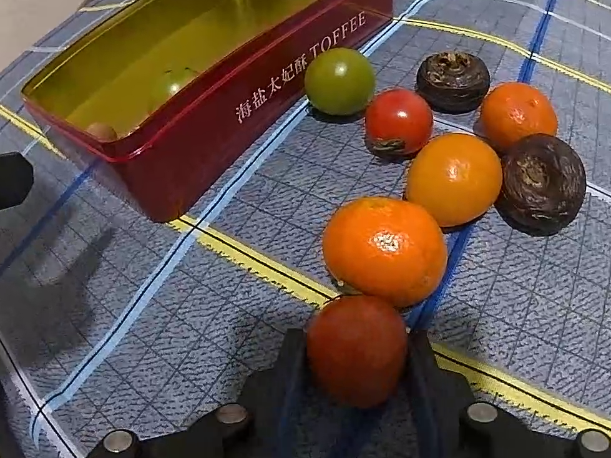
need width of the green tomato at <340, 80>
3.5 centimetres.
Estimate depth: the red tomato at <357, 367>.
9.8 centimetres.
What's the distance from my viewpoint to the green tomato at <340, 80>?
17.0 centimetres.
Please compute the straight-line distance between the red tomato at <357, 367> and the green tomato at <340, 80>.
13.2 centimetres.
